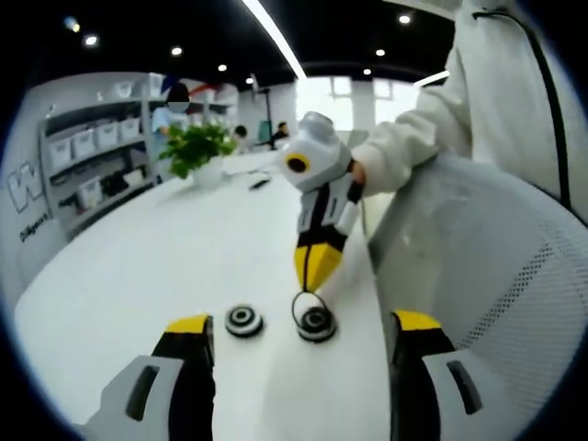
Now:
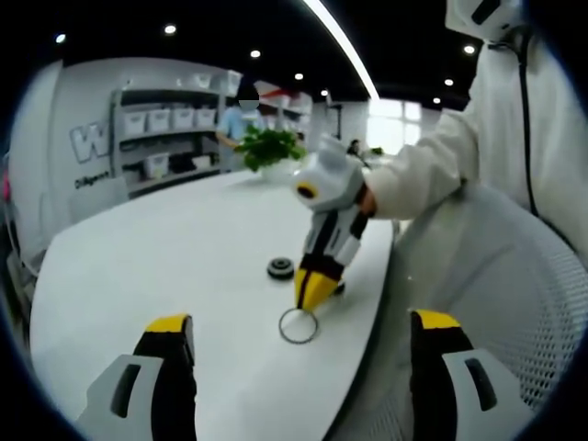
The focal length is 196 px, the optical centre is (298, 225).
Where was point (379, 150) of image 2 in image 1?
hidden
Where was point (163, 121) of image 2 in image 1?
[89, 143]
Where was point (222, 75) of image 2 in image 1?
[144, 80]
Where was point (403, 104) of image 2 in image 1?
[332, 79]
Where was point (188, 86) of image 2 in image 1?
[109, 99]
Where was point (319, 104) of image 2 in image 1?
[245, 92]
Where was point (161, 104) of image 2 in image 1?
[85, 124]
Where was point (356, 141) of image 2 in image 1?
[285, 124]
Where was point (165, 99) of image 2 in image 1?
[89, 118]
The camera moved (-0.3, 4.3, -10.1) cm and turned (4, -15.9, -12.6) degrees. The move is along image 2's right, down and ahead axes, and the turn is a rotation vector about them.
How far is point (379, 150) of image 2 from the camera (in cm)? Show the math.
In image 1: hidden, so can't triangulate
Depth: about 400.6 cm
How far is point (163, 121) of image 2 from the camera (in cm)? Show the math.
In image 1: (89, 143)
Lens distortion: too large to triangulate
Depth: about 157.4 cm
